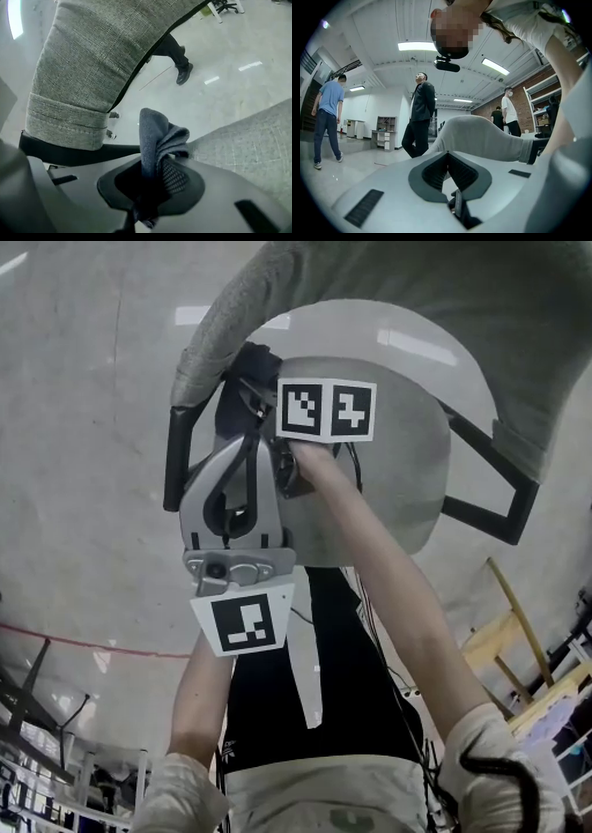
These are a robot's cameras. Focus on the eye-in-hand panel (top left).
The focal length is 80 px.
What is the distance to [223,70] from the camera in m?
0.465

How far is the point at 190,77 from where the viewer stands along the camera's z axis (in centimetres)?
76.3

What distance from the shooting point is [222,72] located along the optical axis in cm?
47.2

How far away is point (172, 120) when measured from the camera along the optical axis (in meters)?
0.745

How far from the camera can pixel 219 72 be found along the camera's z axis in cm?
49.4

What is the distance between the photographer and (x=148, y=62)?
95.01 inches

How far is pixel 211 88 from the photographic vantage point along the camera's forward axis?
0.526 m

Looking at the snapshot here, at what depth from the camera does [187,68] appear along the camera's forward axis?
30.95 inches
